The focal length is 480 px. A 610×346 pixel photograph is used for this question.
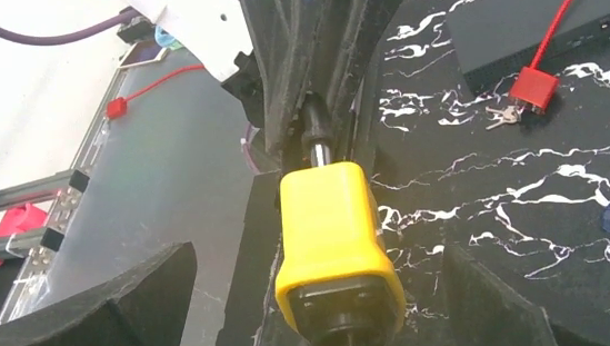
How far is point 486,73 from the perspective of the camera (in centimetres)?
46.6

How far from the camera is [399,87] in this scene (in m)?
0.54

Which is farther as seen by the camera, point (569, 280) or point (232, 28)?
point (232, 28)

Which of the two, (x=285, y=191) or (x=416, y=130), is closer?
(x=285, y=191)

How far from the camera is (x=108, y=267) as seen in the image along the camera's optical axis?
665mm

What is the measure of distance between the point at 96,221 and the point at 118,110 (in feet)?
0.77

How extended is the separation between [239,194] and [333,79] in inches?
17.88

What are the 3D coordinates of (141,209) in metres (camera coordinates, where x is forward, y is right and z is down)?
(0.695, -0.232, 0.053)

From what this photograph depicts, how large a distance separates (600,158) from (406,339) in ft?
0.70

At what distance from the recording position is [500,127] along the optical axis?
1.450 feet

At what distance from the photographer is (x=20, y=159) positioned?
1.80m

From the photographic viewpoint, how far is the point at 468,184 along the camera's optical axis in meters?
0.43

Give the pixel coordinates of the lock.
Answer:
(336, 245)

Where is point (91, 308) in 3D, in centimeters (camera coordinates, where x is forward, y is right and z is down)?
(9.4, -4.1, 2.6)

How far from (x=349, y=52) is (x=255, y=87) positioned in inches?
12.90

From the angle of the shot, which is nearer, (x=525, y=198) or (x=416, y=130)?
(x=525, y=198)

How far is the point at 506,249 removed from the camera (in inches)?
14.87

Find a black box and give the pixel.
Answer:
[541,17]

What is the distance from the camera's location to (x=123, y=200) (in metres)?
0.73
